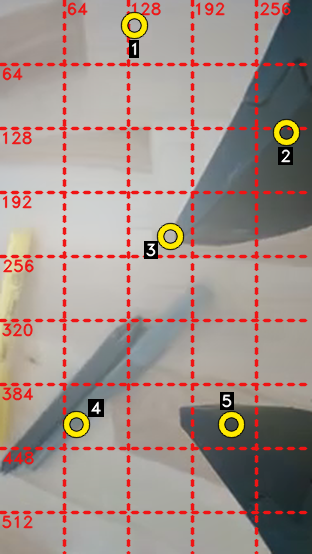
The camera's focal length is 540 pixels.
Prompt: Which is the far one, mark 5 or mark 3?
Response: mark 3

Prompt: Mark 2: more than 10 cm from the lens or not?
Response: no

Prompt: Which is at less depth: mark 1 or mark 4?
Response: mark 1

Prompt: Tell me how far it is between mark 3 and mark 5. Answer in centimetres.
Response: 12.4 cm

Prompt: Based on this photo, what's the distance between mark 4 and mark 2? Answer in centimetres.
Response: 19.9 cm

